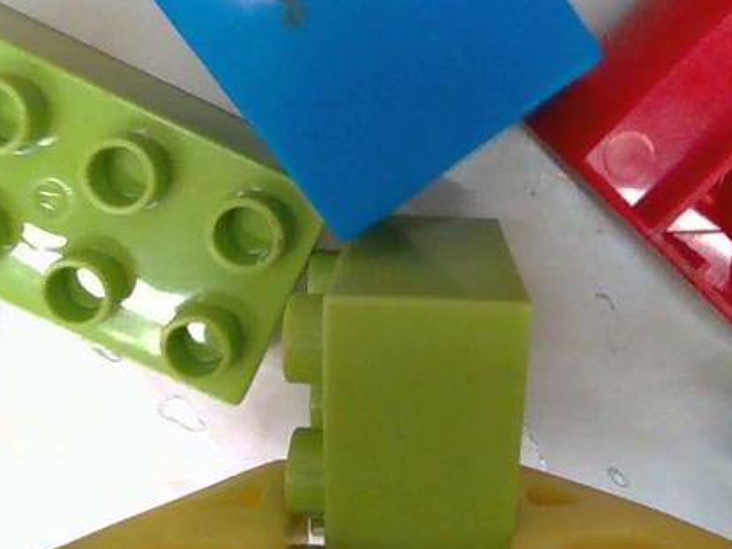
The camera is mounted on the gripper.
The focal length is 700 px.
1. The spot at pixel column 127, row 382 is how far from the camera? Tell me briefly.
Around 114 mm.
2. The spot at pixel column 75, row 546 is how far from the camera? Tell me briefly.
Around 70 mm.
3. The spot at pixel column 718, row 159 is how far from the camera? Tell me briefly.
Around 76 mm.
